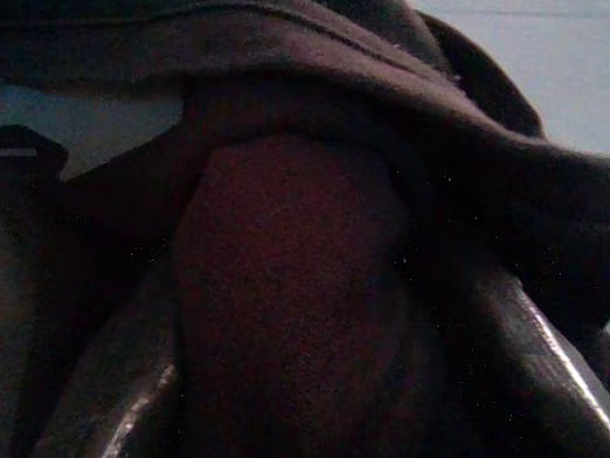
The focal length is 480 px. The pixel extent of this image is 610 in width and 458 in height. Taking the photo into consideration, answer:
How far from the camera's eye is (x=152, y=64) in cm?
6.3

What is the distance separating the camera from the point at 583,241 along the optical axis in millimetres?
75

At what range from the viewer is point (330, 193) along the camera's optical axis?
0.213 ft

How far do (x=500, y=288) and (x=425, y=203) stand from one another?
0.062 feet

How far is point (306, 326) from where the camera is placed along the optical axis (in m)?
0.058

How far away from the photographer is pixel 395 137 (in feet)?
0.246

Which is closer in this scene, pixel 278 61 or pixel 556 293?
pixel 278 61

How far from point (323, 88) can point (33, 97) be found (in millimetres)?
41

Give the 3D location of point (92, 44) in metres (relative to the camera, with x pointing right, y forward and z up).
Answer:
(-0.030, 0.064, 0.026)

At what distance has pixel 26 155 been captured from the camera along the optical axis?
2.86 inches

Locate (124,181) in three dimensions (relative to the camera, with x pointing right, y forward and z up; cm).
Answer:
(-2.8, 7.1, 0.7)

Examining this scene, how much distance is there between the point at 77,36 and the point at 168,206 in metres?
0.027

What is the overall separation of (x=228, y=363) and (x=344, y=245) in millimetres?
21

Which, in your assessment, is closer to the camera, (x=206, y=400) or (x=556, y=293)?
(x=206, y=400)

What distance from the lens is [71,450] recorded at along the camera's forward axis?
5.3cm

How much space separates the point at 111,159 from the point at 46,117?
11 millimetres

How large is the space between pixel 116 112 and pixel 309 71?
2.8 cm

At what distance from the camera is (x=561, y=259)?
0.259 ft

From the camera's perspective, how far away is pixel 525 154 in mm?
66

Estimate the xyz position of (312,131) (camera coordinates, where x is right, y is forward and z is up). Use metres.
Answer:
(0.001, 0.069, 0.014)
